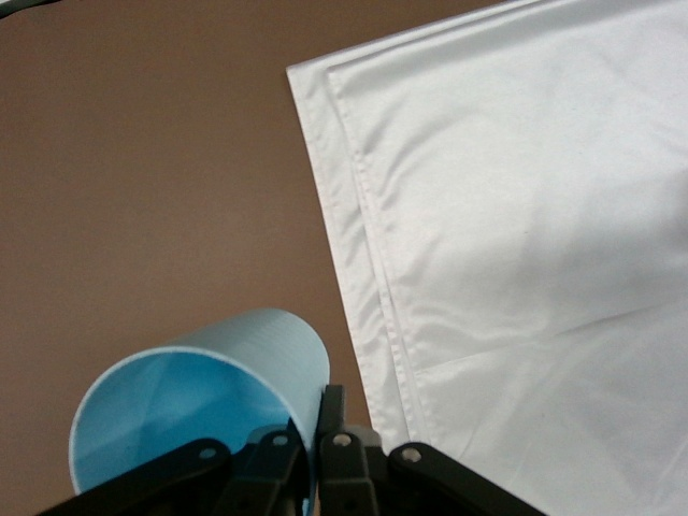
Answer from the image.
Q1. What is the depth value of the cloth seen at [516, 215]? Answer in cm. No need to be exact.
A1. 46 cm

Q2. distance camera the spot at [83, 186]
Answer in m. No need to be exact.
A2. 0.51 m

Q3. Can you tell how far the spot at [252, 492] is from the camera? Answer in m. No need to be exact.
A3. 0.09 m

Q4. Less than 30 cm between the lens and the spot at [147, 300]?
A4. no

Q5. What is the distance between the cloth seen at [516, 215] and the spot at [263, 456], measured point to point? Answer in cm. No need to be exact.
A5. 42 cm

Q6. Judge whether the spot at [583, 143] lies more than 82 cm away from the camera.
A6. no

